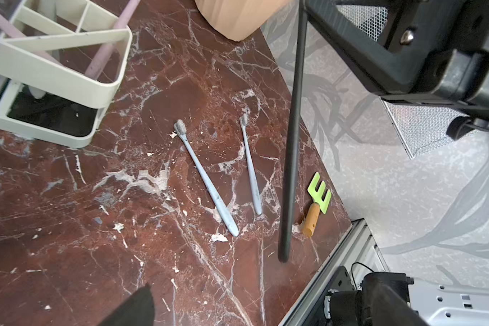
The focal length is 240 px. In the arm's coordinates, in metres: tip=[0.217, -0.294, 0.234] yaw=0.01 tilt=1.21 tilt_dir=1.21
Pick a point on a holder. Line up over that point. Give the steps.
Holder: at (67, 85)
Going straight down, the gripper lands at: (99, 320)
Error right in the image ≈ -0.098 m
Error up in the image ≈ 0.143 m
Image right, in the arm's axes = (cos(yaw), sin(yaw)) = (cos(0.01), sin(0.01)) = (1.000, 0.010)
Image up, in the arm's axes = (-sin(yaw), cos(yaw)) = (-0.010, 1.000)
Move = error right × image right + error up × image up = -0.098 × (1.000, 0.010) + 0.143 × (-0.010, 1.000) = (-0.099, 0.142) m
New position = tip + move = (0.217, -0.294) + (-0.099, 0.142) = (0.118, -0.152) m
Length of the move = √((-0.099)² + 0.142²) = 0.173 m
Already lined up (within 0.02 m)? 0.173 ≥ 0.02, so no
